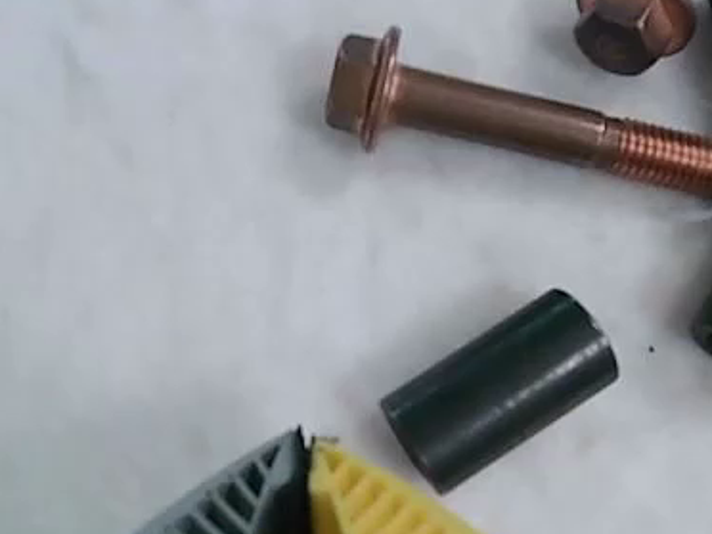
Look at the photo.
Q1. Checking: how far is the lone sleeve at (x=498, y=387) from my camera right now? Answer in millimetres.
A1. 139 millimetres

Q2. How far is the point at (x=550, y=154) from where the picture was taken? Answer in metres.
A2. 0.153 metres

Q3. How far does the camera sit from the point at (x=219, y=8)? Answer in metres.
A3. 0.169 metres

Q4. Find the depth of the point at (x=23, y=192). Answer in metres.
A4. 0.164 metres

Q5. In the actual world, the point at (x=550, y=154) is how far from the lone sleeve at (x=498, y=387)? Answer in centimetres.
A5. 4.3 centimetres

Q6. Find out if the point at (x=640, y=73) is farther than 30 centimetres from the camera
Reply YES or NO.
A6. NO

